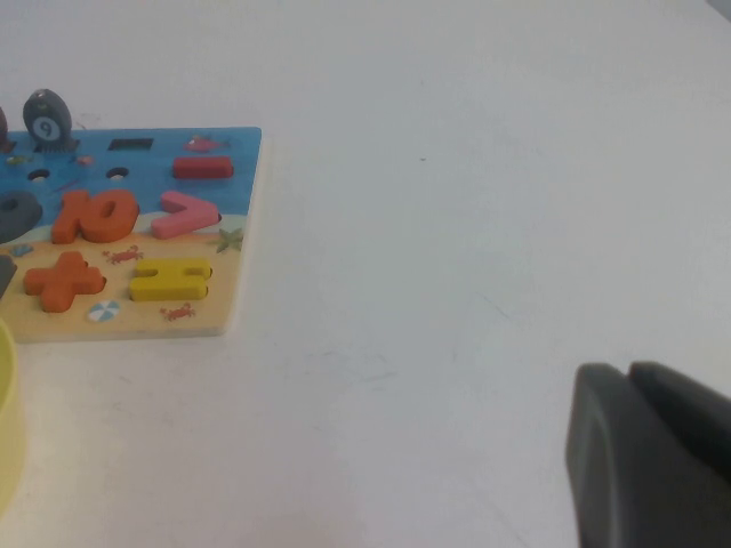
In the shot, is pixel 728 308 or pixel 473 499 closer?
pixel 473 499

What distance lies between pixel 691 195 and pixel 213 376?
274mm

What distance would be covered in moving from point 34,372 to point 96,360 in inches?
1.08

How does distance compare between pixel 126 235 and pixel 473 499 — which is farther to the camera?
pixel 126 235

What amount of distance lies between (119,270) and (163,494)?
13.6 centimetres

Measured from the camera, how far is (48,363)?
1.042ft

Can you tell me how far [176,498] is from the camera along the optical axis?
25.9 centimetres

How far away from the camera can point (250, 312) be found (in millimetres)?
331

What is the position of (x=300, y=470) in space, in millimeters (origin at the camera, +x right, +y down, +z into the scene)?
(-21, 72, 262)

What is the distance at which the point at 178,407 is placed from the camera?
291 millimetres

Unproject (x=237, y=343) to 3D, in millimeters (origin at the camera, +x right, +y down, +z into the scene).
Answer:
(-55, 28, 316)

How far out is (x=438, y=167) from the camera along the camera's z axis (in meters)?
0.419

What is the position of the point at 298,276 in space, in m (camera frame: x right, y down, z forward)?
(-0.029, -0.003, 0.349)

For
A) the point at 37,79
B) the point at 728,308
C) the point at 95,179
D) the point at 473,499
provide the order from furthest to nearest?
the point at 37,79 → the point at 95,179 → the point at 728,308 → the point at 473,499

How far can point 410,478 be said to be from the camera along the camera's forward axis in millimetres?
256

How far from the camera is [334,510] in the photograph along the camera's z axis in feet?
0.816

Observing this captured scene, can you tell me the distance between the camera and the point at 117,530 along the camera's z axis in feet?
0.828

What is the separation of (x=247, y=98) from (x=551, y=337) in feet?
0.987

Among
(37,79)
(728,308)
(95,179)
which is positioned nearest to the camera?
(728,308)

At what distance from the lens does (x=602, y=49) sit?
1.716 ft

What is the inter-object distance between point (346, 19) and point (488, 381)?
15.95 inches

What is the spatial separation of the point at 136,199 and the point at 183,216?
37mm

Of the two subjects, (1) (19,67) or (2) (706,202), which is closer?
(2) (706,202)
